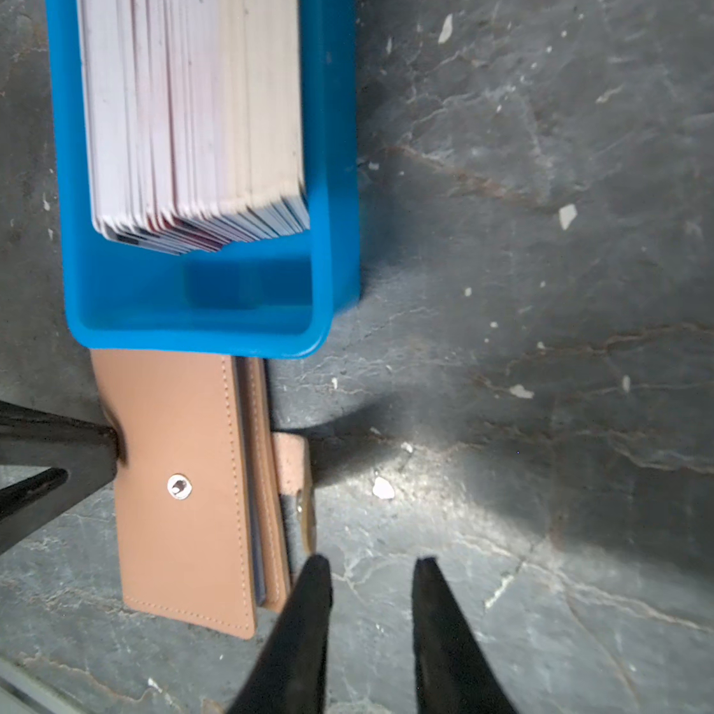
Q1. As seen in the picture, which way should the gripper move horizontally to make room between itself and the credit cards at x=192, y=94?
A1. right

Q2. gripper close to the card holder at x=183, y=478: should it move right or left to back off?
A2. right

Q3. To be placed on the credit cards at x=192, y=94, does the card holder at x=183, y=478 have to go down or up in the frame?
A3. up

